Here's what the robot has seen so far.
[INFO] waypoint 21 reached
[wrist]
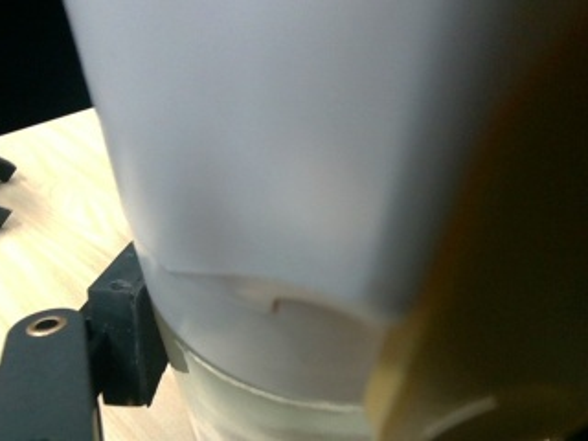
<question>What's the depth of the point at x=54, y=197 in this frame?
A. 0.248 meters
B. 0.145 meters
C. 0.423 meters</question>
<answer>C. 0.423 meters</answer>
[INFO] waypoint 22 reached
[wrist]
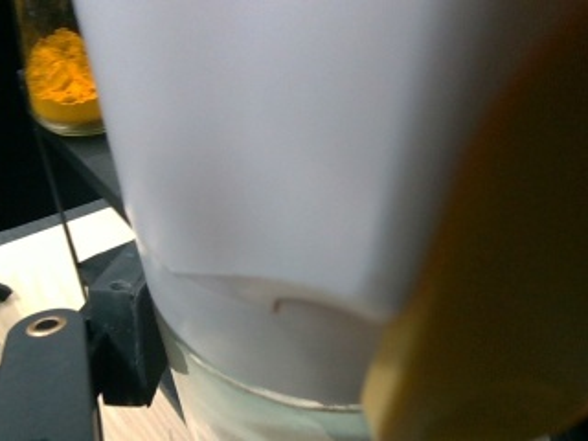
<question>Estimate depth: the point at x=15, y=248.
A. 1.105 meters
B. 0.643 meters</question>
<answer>B. 0.643 meters</answer>
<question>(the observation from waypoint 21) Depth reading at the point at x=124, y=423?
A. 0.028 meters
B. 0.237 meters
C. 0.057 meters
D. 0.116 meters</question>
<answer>B. 0.237 meters</answer>
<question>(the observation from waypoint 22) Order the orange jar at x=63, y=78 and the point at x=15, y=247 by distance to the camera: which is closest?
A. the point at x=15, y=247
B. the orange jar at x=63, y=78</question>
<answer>B. the orange jar at x=63, y=78</answer>
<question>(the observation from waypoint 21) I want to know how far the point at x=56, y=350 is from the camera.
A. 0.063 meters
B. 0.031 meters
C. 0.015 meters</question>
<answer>A. 0.063 meters</answer>
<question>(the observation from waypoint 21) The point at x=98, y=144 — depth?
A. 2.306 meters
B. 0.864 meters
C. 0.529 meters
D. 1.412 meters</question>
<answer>C. 0.529 meters</answer>
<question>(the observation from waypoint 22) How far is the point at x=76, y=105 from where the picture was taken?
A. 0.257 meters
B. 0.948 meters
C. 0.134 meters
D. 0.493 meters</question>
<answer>A. 0.257 meters</answer>
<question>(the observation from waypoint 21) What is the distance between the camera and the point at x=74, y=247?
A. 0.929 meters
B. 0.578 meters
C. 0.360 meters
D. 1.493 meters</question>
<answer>C. 0.360 meters</answer>
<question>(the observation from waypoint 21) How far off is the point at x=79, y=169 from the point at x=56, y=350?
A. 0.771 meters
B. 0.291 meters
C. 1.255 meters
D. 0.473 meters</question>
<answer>D. 0.473 meters</answer>
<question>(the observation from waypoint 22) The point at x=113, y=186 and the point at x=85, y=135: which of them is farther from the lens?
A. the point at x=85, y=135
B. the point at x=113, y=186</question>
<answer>A. the point at x=85, y=135</answer>
